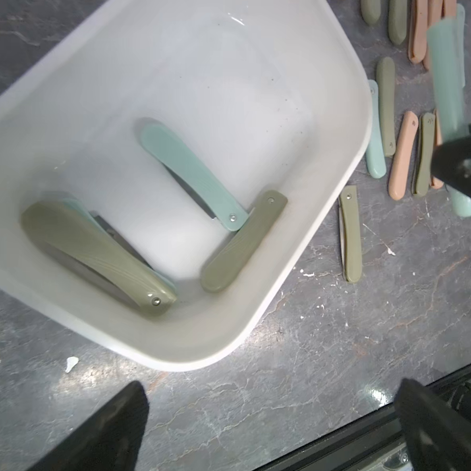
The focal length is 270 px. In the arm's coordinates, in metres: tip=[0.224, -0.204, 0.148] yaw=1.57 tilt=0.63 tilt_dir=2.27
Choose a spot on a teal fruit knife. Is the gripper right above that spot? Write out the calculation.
Teal fruit knife: pixel (446, 82)
Spot straight below the gripper: (186, 295)
Error right in the picture: about 0.094 m
Error up in the picture: about 0.118 m
Picture right, in the arm's axes = (cos(yaw), sin(yaw)) = (cos(1.57), sin(1.57)) = (0.001, 1.000)
Picture up, in the arm's axes = (-sin(yaw), cos(yaw)) = (-1.000, 0.001)
Move = error right * picture right + error up * picture up = 0.094 * (0.001, 1.000) + 0.118 * (-1.000, 0.001) = (-0.118, 0.094) m
Goal = tip + move = (0.224, -0.204) + (-0.118, 0.094) = (0.106, -0.110) m
Distance to move = sqrt((-0.118)^2 + 0.094^2) = 0.151 m
Lined up (within 0.02 m)? 0.151 >= 0.02, so no
